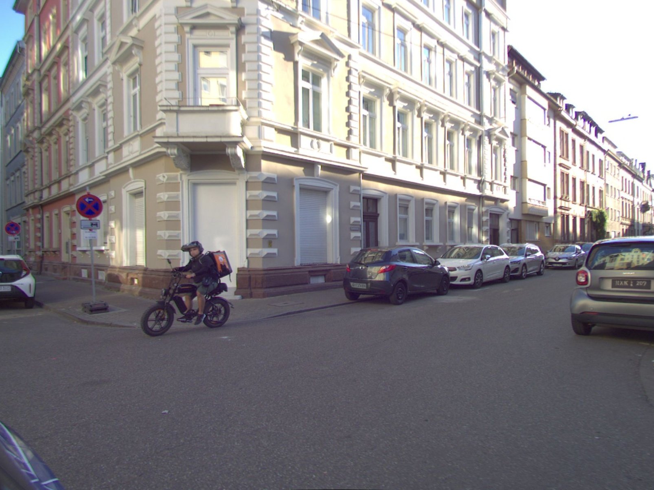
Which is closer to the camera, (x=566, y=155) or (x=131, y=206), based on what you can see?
(x=131, y=206)

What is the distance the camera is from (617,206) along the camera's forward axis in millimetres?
51278

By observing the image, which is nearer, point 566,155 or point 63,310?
point 63,310

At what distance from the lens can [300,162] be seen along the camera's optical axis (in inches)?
504

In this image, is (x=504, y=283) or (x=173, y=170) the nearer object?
(x=173, y=170)

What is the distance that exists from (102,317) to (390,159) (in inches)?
456

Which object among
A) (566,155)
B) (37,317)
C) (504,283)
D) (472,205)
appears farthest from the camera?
(566,155)

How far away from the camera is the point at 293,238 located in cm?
1256

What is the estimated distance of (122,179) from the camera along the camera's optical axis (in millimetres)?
14371

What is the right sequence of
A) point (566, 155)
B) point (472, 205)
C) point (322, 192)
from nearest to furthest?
1. point (322, 192)
2. point (472, 205)
3. point (566, 155)

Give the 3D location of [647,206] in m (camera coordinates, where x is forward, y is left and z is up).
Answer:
(66.75, -53.79, 6.39)

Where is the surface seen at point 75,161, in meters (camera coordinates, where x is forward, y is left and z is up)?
(19.55, 11.83, 3.80)

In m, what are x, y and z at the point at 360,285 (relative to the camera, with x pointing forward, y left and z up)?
(10.38, -0.87, -1.01)

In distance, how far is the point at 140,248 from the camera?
13945 mm

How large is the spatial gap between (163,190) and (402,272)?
717cm

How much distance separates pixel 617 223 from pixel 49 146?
59.8 metres

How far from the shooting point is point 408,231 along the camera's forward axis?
17766 millimetres

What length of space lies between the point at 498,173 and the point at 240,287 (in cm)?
1873

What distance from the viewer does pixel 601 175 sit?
44.9 m

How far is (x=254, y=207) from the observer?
1178 cm

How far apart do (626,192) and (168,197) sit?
6462 cm

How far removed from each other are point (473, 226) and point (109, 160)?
17.6 metres

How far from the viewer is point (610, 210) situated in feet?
156
